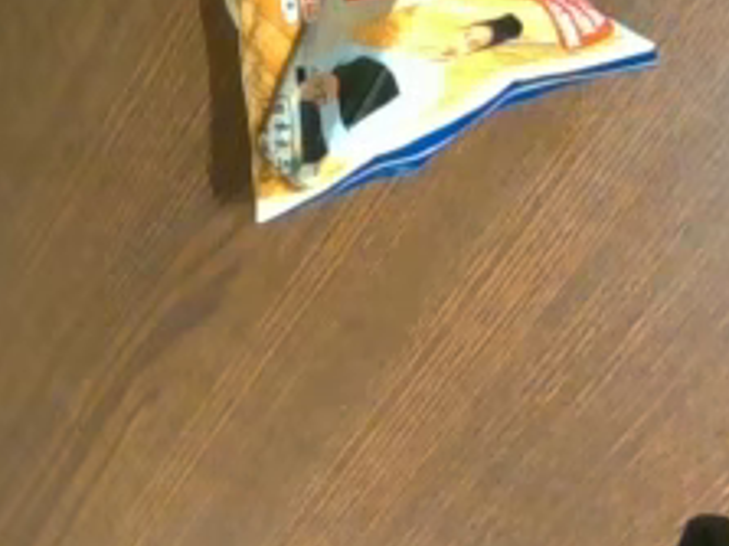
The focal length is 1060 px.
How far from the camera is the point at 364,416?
1.338 feet

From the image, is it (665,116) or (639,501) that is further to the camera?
(639,501)

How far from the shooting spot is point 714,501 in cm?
40.4

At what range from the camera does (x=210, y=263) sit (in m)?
0.399

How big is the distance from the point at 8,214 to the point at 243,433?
0.125 meters

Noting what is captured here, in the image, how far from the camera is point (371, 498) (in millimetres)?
415

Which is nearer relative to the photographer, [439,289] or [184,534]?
[439,289]

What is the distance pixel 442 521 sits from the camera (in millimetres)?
415

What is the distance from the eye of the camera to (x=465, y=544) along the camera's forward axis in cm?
41.6

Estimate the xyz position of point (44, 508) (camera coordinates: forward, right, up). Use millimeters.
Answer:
(428, -132, -97)

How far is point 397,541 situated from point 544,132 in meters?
0.161

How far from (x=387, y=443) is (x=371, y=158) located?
13.2 centimetres

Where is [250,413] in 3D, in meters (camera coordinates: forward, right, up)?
(0.412, -0.045, -0.054)

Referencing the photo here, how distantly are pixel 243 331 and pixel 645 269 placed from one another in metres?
0.142

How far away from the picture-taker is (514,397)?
0.402m

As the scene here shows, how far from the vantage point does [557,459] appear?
0.406 metres

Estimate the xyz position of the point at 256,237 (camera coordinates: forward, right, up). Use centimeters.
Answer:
(39.6, -4.1, 1.3)

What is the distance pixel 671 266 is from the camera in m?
0.387

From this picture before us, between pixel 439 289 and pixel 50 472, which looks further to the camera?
pixel 50 472

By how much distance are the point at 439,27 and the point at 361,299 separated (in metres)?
0.127

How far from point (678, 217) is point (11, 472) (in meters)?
0.271
